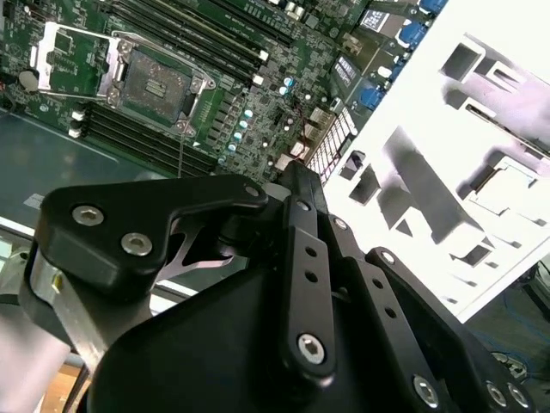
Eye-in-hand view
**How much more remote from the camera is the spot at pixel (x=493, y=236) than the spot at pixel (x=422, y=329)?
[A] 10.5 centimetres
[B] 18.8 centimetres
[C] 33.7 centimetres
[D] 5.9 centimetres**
[C] 33.7 centimetres

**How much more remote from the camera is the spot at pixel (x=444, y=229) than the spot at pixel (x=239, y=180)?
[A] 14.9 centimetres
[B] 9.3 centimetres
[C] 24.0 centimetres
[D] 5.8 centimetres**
[A] 14.9 centimetres

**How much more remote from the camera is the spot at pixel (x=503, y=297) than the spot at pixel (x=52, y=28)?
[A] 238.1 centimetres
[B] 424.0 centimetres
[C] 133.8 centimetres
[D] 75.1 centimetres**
[C] 133.8 centimetres

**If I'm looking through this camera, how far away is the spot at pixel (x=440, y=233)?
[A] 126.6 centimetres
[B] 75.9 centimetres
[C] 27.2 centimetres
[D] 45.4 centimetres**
[C] 27.2 centimetres

